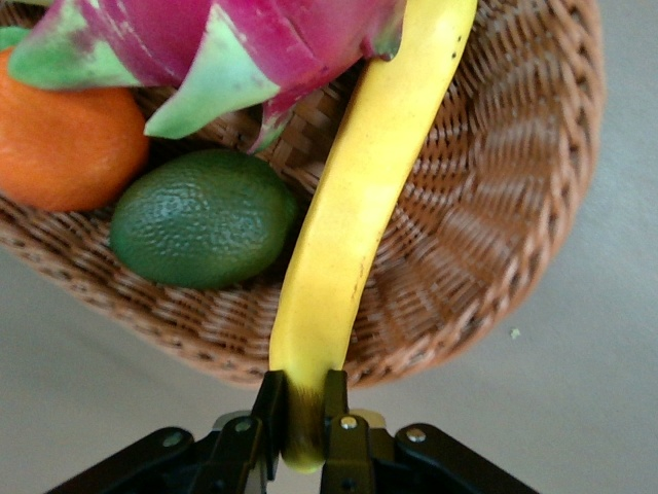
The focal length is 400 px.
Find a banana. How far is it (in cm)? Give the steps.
Pixel: (398, 95)
Endpoints: (310, 209), (382, 233)
Apparent span = sqrt((382 - 310)**2 + (233 - 209)**2) = 76 px
Actual span ~ 3.2 cm
Depth = focal length * actual span / apparent span = 400 * 3.2 / 76 = 16.8 cm
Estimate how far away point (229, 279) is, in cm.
18.6
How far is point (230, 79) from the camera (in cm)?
11.7
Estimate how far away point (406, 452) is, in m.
0.104
